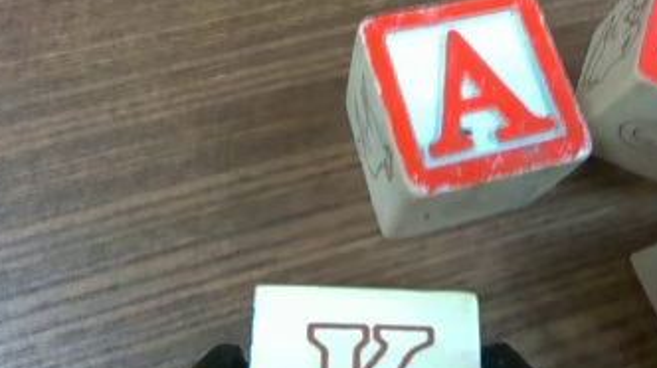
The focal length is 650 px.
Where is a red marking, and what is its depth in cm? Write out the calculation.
Position in the image: (566, 149)
Endpoints: (386, 111), (563, 67)
Span in the image = √((563 - 386)² + (111 - 67)²) = 182 px
True span ≈ 2.9 cm
Distance = focal length · true span / span in the image = 650 · 2.9 / 182 = 10.4 cm
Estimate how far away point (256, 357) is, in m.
0.083
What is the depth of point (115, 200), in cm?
12.1
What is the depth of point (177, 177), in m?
0.123
